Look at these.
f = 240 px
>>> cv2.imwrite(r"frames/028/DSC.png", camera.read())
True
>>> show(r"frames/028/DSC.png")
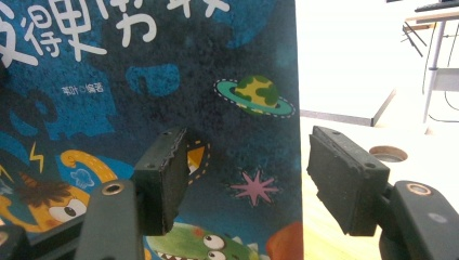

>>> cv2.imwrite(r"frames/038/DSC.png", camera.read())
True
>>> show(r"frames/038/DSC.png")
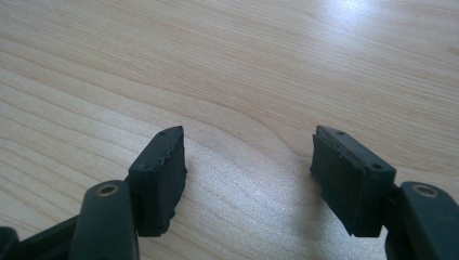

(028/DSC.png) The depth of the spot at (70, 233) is 60 mm.
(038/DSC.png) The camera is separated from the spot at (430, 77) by 147 mm.
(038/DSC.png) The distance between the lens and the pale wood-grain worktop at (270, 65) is 152 mm.
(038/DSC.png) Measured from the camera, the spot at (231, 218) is 104 mm away.
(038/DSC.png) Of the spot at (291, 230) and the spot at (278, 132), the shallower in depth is the spot at (291, 230).
